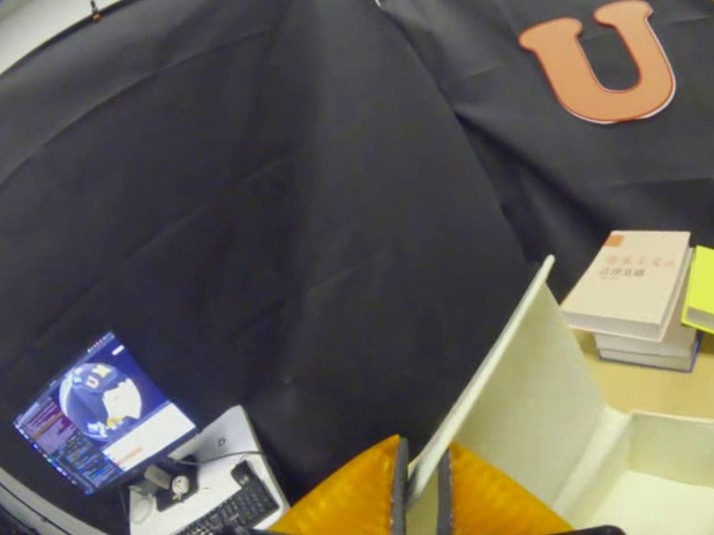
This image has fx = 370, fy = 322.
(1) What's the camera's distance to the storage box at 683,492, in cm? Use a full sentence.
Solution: The storage box at 683,492 has a depth from the camera of 21.1 cm.
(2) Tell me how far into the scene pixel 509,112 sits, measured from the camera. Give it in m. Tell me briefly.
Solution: Along the camera's viewing axis, pixel 509,112 is 0.764 m out.
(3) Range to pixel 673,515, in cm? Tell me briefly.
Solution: In camera coordinates, pixel 673,515 has a depth of 19.4 cm.
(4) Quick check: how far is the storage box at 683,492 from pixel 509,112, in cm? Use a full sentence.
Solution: The vector from the storage box at 683,492 to pixel 509,112 has a length of 91.8 cm.
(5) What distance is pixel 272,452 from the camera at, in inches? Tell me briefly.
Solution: The camera sees pixel 272,452 at a depth of 32.9 in.
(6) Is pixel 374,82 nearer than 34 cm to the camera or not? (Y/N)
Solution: N
